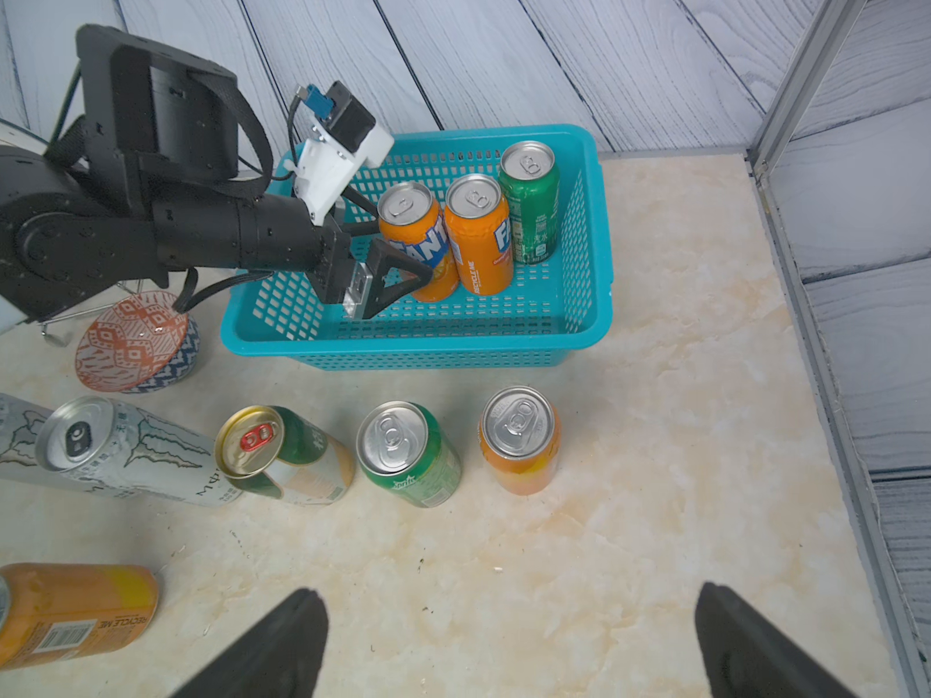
As the camera sees it, how much left or right, up or down, and forward or back does the green can @ 526,173 need to travel to get to the teal basket @ 548,316? In metres, please.
=> Right 0.028 m, down 0.122 m and forward 0.066 m.
For alignment with the gripper, which side of the frame should the orange can @ 479,228 be shifted toward?
=> Right.
